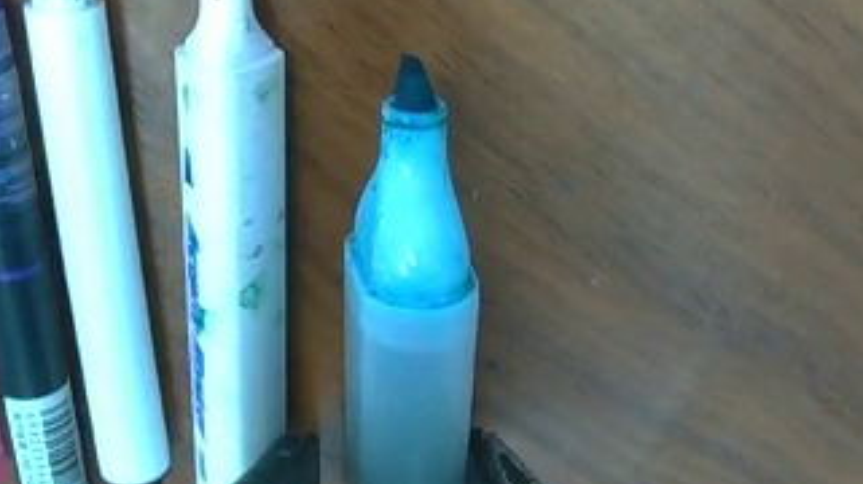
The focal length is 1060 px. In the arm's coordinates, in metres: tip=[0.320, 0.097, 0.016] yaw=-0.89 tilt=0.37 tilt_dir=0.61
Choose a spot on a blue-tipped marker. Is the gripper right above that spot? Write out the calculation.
Blue-tipped marker: pixel (407, 337)
Spot straight below the gripper: (387, 452)
Error right in the image ≈ 0.002 m
Error up in the image ≈ 0.027 m
Image right, in the arm's axes = (cos(yaw), sin(yaw)) = (cos(-0.89), sin(-0.89)) = (0.629, -0.777)
Image up, in the arm's axes = (-sin(yaw), cos(yaw)) = (0.777, 0.629)
Move = error right · image right + error up · image up = 0.002 · (0.629, -0.777) + 0.027 · (0.777, 0.629) = (0.022, 0.015) m
New position = tip + move = (0.320, 0.097) + (0.022, 0.015) = (0.342, 0.112) m
Distance to move = √(0.022² + 0.015²) = 0.027 m
Lined up (within 0.02 m)? 0.027 ≥ 0.02, so no
